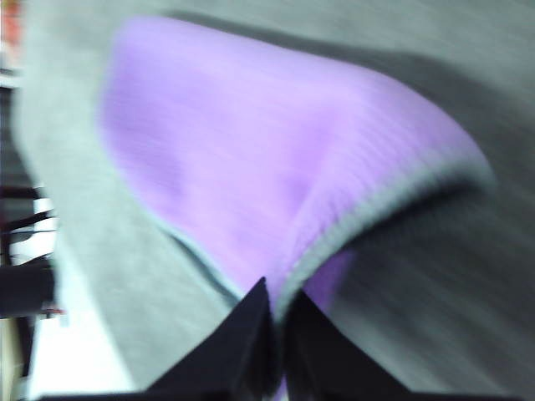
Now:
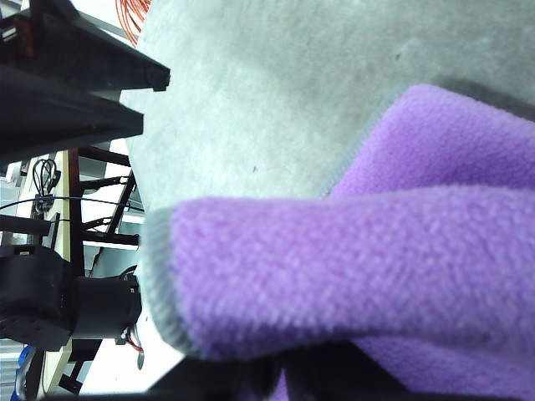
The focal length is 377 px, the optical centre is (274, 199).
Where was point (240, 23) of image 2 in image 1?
[81, 22]
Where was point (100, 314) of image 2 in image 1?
[19, 290]
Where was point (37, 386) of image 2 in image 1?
out of view
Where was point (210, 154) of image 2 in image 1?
[78, 130]
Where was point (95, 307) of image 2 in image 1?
[13, 285]
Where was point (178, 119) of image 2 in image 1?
[56, 115]
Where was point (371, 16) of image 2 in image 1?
out of view
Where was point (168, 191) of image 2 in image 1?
[58, 176]
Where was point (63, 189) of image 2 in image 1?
out of view
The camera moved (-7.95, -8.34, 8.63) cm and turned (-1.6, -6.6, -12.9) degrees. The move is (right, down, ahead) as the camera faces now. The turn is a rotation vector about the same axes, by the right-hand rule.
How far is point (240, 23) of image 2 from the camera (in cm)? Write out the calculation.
Same point in image 1: (81, 22)
Lens distortion: small
With the camera's turn undone = (81, 22) rotated by (1.6, 6.6, 12.9) degrees = (174, -16)
Shift in x = 174 - 240 = -66 px
Pixels from centre = 174 - 274 = -100 px
Depth = (focal length * move right - pixels from centre * move ahead) / shift = (377 * (-7.95) - (-100) * 8.63) / (-66) = (-2997.15 - (-863)) / (-66) = -2134.15 / (-66) = 32.3 cm
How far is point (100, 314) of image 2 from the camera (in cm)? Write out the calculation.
Same point in image 1: (19, 290)
Lens distortion: small
With the camera's turn undone = (19, 290) rotated by (1.6, 6.6, 12.9) degrees = (67, 223)
Shift in y = 223 - 314 = -91 px
Pixels from centre = 223 - 199 = 24 px
Depth = (focal length * move down - pixels from centre * move ahead) / shift = (377 * (-8.34) - 24 * 8.63) / (-91) = (-3144.18 - 207.12) / (-91) = -3351.3 / (-91) = 36.8 cm
